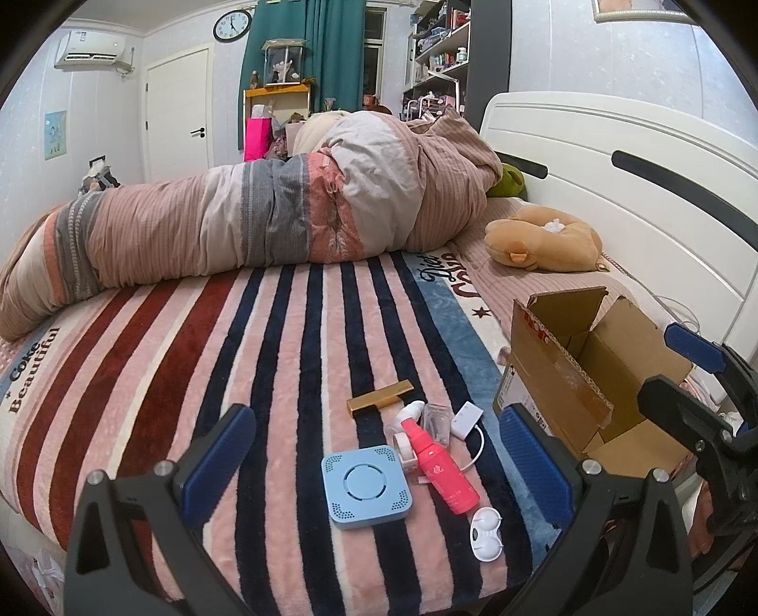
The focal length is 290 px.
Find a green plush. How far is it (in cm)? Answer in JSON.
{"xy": [509, 183], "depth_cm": 79.6}
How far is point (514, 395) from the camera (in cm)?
29.9
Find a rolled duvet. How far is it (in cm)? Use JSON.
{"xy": [266, 213], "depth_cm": 54.9}
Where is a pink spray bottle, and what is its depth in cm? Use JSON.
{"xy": [441, 467], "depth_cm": 25.4}
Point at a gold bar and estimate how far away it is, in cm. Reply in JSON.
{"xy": [379, 398], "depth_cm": 35.3}
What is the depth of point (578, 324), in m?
0.304
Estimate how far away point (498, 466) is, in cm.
28.9
